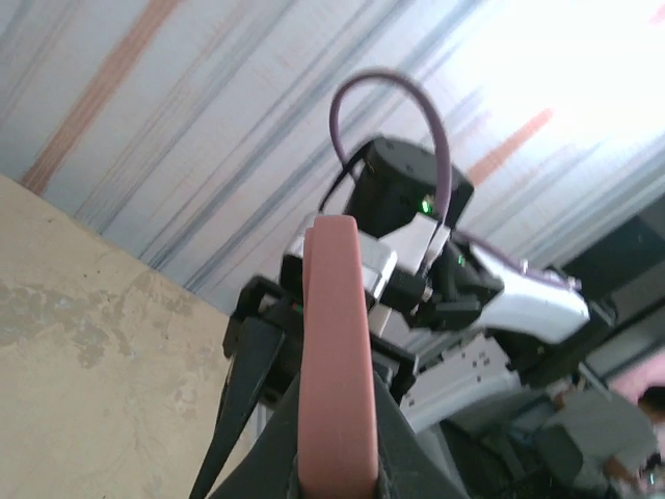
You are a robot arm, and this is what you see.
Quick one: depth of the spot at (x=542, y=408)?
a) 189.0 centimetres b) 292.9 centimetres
b

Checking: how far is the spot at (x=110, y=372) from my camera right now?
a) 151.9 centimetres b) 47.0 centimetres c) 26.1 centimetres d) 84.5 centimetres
b

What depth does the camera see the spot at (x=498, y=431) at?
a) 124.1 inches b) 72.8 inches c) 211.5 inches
a

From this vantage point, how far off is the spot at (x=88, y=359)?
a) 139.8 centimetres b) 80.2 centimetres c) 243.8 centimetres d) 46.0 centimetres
d

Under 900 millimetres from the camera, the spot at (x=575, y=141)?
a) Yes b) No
a

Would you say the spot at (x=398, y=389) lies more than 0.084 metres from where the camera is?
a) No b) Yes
b

